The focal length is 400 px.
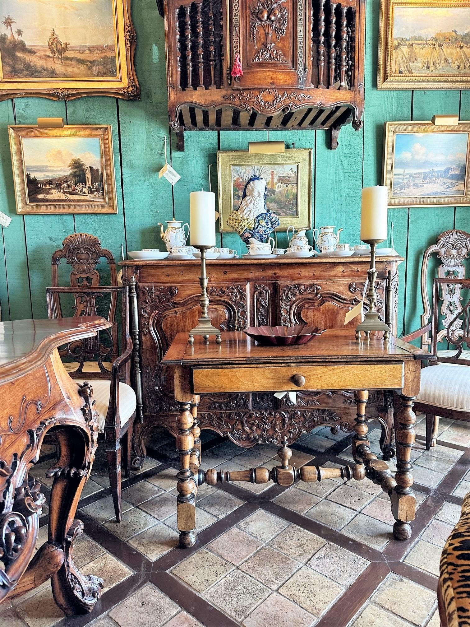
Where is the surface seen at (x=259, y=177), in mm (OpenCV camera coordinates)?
(172, -967, 2854)

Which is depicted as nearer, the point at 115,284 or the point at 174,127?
the point at 174,127

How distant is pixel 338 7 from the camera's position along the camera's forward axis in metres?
2.42

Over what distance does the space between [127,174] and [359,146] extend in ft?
5.82

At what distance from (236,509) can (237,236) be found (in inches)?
74.6

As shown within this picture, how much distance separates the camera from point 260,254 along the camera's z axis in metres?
2.56

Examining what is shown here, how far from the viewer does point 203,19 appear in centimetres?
242

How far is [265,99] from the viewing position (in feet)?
7.72

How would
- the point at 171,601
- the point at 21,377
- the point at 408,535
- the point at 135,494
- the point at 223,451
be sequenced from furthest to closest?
the point at 223,451, the point at 135,494, the point at 408,535, the point at 171,601, the point at 21,377

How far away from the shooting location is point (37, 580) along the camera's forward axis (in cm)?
127

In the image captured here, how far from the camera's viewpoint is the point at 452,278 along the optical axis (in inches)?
113

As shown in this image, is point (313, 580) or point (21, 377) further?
point (313, 580)

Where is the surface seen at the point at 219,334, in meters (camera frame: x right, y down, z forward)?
(-0.07, 0.10, 1.95)

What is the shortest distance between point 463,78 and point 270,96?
5.56 feet

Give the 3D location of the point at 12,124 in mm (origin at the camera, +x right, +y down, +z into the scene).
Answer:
(-1619, -1375, 2916)

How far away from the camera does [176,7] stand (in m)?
2.32

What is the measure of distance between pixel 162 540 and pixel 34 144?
275 centimetres

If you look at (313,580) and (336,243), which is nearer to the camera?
(313,580)

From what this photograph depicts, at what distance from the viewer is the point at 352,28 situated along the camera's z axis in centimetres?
245

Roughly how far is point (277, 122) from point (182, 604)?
9.27ft

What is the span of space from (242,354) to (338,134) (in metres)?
2.13

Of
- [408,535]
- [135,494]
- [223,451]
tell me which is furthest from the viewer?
[223,451]

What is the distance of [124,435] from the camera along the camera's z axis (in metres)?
2.33
